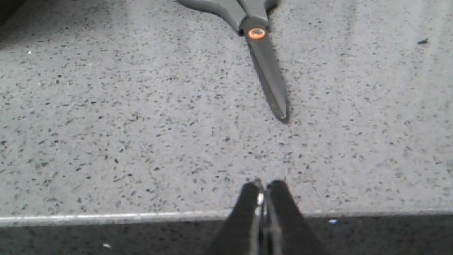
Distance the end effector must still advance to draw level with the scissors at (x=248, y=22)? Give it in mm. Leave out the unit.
182
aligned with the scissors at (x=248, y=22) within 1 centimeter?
No.
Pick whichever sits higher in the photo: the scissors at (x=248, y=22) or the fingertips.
The scissors at (x=248, y=22).
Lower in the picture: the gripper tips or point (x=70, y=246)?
Point (x=70, y=246).
